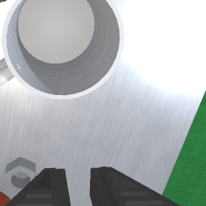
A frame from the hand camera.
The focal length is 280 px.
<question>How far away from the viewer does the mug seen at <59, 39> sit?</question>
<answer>Measured from the camera, the mug seen at <59, 39> is 26.4 centimeters away.</answer>
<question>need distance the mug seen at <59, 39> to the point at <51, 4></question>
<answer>The 3D distance between the mug seen at <59, 39> and the point at <51, 4> comes to 3.3 centimeters.</answer>
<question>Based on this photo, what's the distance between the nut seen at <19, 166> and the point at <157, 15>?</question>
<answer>As the crow flies, the nut seen at <19, 166> to the point at <157, 15> is 20.3 centimeters.</answer>
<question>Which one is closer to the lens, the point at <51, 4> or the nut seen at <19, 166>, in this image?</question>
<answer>Between the point at <51, 4> and the nut seen at <19, 166>, the one more in the foreground is the point at <51, 4>.</answer>
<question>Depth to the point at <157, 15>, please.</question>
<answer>The distance between the lens and the point at <157, 15> is 28.0 centimeters.</answer>
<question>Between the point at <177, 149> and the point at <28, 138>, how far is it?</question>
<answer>Going straight from the point at <28, 138> to the point at <177, 149> covers 16.3 centimeters.</answer>
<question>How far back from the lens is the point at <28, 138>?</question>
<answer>The z-distance from the camera to the point at <28, 138> is 29.9 centimeters.</answer>
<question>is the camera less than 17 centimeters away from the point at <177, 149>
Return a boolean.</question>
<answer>False</answer>
